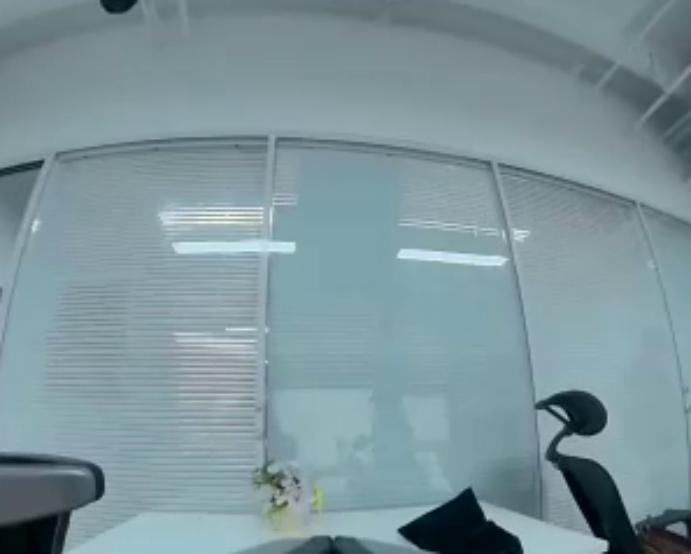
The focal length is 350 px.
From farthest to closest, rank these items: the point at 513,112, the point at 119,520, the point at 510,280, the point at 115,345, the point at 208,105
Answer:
the point at 513,112 > the point at 208,105 > the point at 510,280 > the point at 115,345 > the point at 119,520

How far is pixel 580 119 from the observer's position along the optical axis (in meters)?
2.11

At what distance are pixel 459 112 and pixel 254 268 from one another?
55.46 inches

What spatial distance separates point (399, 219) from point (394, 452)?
0.95m

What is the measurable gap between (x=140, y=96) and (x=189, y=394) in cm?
156.0

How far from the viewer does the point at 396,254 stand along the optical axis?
144.2 centimetres

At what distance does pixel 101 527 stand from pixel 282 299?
104.7 centimetres

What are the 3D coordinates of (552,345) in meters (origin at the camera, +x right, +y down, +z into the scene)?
(0.901, 0.262, 1.376)

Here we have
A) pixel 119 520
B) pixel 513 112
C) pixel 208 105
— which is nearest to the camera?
pixel 119 520

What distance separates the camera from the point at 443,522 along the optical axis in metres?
0.67

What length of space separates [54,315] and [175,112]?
1095 mm

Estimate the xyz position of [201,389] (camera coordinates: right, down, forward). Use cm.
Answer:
(-49.8, 36.9, 109.6)

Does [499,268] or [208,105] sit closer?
[499,268]

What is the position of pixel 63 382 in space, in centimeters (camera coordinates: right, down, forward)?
(-103.2, 33.1, 102.7)

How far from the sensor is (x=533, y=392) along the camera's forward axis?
1.27 metres

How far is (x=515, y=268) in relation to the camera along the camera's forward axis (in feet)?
4.95

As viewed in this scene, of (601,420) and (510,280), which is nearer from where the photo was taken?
(601,420)

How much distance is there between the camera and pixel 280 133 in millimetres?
1621

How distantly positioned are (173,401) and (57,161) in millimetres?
1359

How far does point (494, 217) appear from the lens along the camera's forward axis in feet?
5.30

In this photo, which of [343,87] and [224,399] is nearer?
[224,399]

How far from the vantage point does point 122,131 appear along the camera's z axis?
154.5 centimetres

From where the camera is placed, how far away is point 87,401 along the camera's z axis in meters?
1.01
